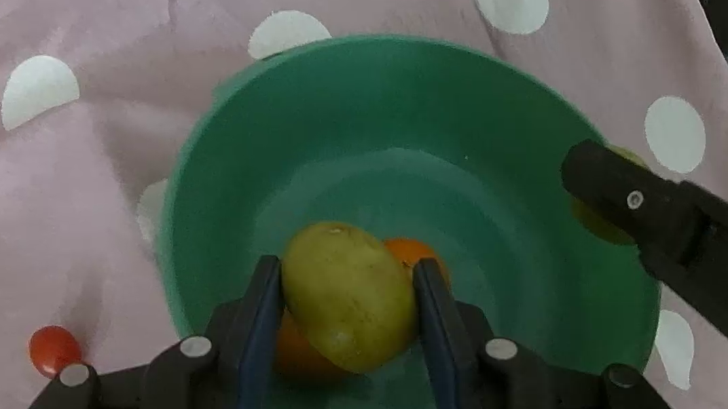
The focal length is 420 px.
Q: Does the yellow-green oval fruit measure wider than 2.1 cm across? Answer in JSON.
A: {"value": true}
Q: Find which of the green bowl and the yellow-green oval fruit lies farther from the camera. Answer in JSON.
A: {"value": "green bowl"}
